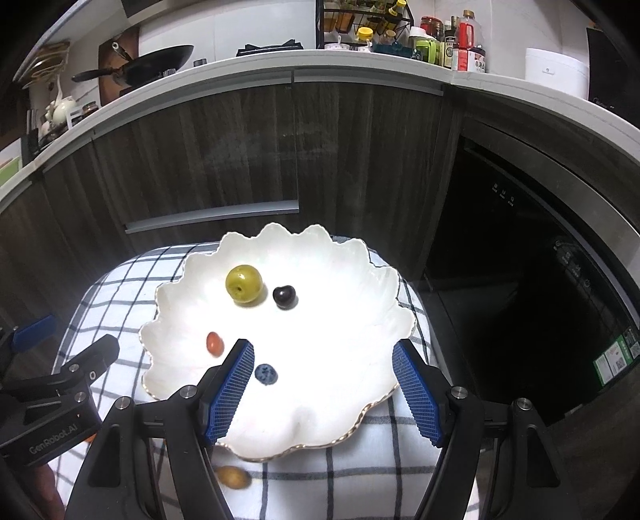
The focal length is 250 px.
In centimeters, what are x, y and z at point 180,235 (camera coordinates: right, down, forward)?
(-43.3, -12.6, 65.6)

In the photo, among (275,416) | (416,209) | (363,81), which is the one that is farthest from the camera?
(416,209)

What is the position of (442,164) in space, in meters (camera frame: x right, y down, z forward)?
(0.321, -0.300, 0.558)

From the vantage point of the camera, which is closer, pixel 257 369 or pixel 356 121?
pixel 257 369

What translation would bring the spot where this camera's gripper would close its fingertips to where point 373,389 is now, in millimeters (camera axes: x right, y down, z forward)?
(42, 60, 65)

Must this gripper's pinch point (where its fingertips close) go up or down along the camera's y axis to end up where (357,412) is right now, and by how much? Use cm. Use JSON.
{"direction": "down", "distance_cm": 6.8}

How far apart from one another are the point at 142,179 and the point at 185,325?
0.530 metres

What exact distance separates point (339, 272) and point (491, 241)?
0.365m

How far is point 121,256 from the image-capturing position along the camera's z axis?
26.76 inches

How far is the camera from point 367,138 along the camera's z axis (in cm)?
51.7

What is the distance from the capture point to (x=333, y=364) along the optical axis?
25.4cm

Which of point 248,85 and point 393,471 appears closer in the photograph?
point 393,471

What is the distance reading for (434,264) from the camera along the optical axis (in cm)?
71.4

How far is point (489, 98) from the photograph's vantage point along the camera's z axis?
1.038 ft

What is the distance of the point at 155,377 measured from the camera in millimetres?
183

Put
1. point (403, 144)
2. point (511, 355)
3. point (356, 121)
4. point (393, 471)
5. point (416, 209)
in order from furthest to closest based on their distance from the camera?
point (416, 209)
point (403, 144)
point (356, 121)
point (511, 355)
point (393, 471)

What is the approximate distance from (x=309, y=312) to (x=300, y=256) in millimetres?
78

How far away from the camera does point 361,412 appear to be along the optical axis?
0.166 m

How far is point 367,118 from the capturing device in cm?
48.1

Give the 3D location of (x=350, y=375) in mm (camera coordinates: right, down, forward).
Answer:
(28, 101, 237)

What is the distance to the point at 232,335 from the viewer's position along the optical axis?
281 mm

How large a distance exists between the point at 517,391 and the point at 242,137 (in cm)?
81.9

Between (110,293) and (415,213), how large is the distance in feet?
2.541

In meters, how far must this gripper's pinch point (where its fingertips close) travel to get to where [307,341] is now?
0.154

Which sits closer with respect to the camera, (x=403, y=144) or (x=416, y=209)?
(x=403, y=144)

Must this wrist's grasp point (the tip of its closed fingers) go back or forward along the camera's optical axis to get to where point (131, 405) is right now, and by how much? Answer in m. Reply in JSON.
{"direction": "back", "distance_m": 0.071}

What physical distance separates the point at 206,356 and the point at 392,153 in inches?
22.96
